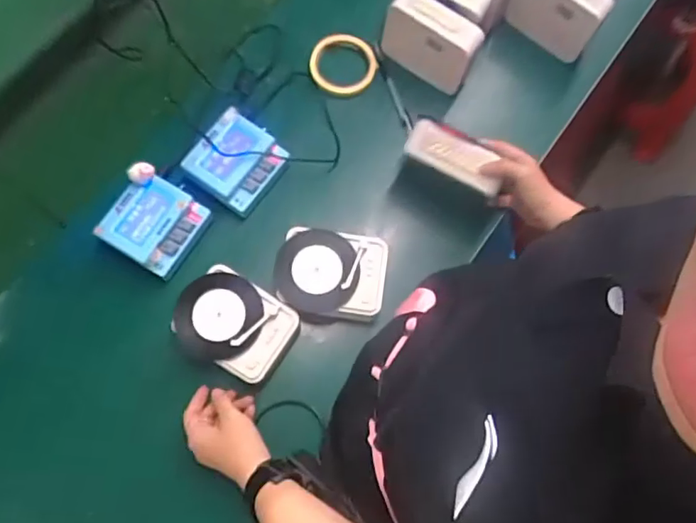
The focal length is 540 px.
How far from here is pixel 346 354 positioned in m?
0.665

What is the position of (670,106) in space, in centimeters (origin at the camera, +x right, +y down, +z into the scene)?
(82.1, -39.5, 137.9)

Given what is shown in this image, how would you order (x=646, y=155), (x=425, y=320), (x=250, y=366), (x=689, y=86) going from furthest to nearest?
1. (x=646, y=155)
2. (x=689, y=86)
3. (x=250, y=366)
4. (x=425, y=320)

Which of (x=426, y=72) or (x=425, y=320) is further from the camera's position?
(x=426, y=72)

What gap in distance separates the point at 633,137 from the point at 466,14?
958 mm

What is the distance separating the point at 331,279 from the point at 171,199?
22.1cm

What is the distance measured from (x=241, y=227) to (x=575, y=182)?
110.8cm

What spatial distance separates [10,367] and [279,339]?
39.7cm

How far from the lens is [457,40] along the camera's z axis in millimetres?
688

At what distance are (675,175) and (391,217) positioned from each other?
1.146 metres

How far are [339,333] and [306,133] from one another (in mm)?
270

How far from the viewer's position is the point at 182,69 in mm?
685

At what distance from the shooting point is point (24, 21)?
759mm

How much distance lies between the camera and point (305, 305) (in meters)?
0.639

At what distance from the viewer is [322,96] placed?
0.760 m

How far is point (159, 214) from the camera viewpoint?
2.173 feet

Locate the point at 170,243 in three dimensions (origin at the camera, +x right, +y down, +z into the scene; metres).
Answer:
(-0.219, -0.022, 0.666)

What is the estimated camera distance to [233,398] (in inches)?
24.56

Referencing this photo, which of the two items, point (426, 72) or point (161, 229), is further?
point (426, 72)

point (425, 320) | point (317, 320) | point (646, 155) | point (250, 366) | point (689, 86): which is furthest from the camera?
point (646, 155)

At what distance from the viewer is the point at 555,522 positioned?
20.9 cm

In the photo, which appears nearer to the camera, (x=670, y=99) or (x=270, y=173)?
(x=270, y=173)

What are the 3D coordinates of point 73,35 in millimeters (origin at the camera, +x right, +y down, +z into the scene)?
(-386, -318, 762)
